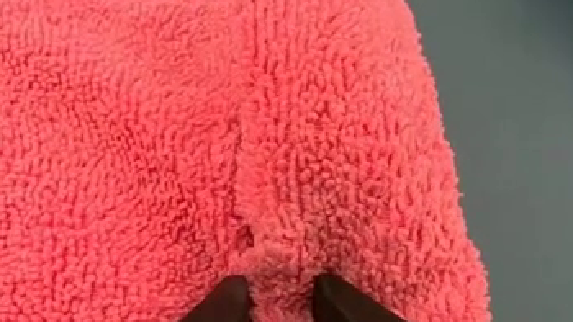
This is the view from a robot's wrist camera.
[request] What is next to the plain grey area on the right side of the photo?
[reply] A fluffy pinkish-red cloth is next to the grey area, to its left.
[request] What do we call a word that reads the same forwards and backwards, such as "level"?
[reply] A word that reads the same in both directions is called a palindrome.
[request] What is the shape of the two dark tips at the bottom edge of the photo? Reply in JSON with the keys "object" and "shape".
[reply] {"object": "dark tips at the bottom edge", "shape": "narrow with rounded ends"}
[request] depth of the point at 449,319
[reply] Approximately 98 mm.
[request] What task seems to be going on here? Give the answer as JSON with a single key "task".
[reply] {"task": "handling a piece of fabric, perhaps to grasp or fold it"}
